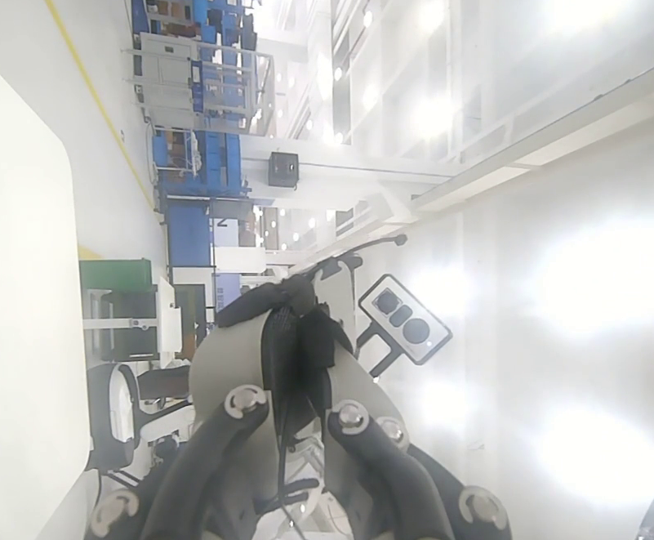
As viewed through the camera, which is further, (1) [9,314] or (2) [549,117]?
(2) [549,117]

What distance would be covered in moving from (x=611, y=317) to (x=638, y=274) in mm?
392

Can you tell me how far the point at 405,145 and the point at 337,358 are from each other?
6.126 metres

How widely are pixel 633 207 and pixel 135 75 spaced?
17.707 ft

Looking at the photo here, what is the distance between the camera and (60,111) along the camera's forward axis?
2488mm

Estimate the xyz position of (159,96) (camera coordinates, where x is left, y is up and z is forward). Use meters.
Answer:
(2.193, 2.167, 5.009)

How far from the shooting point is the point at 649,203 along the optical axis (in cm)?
314.1

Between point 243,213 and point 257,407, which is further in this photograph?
point 243,213

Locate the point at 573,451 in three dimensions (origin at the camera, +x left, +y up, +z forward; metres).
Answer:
(-2.366, -1.777, 3.412)

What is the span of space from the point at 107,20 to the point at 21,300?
4.321 meters

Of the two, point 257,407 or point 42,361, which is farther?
point 42,361

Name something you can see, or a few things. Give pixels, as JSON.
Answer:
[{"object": "thin black strand", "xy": [282, 460]}]

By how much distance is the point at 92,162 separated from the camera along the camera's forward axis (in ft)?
10.102

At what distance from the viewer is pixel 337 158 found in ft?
18.612

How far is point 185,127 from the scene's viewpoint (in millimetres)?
5332

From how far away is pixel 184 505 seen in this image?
2.37 inches

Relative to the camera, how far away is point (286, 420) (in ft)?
0.361

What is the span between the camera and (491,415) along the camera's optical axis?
13.875 feet
